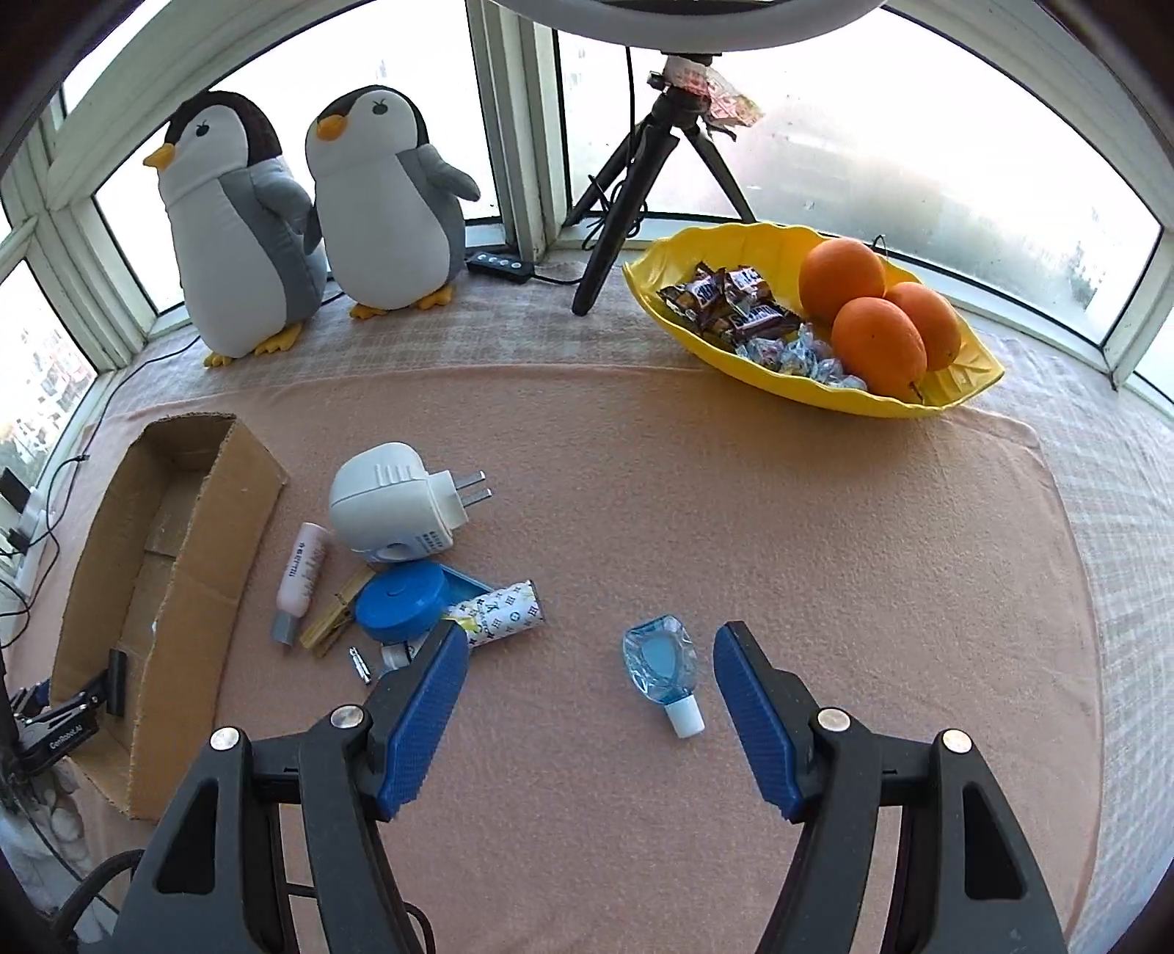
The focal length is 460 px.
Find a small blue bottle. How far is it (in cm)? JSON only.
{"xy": [658, 647], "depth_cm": 19.3}
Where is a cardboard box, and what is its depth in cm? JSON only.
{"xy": [202, 521], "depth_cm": 18.6}
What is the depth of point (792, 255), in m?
0.323
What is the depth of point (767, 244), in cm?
32.2
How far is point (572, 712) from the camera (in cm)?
19.5
